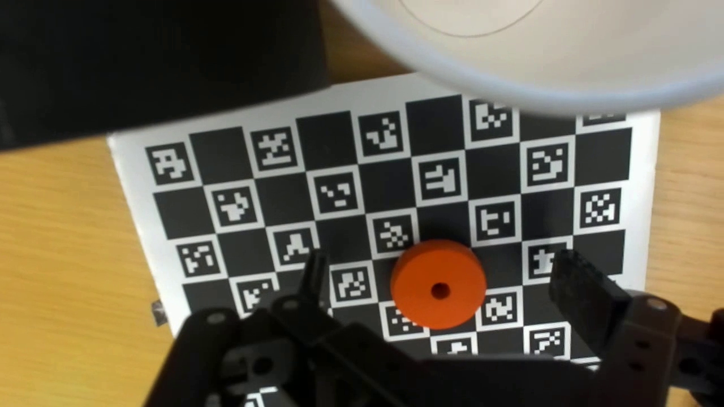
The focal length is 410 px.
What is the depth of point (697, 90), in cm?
5.3
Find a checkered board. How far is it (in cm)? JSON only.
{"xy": [390, 183], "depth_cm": 15.8}
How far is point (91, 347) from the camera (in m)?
0.213
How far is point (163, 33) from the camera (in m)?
0.062
